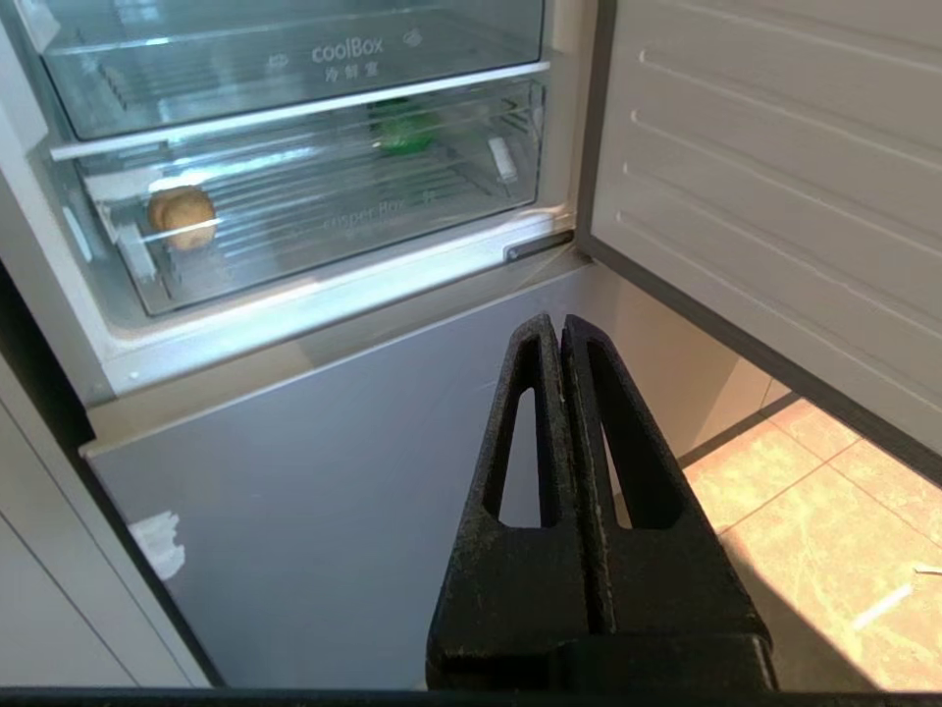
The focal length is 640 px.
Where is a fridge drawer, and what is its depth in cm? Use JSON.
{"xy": [155, 62], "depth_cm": 49.3}
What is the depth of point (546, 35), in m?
0.671
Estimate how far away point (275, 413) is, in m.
0.622
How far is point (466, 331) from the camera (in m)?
0.712
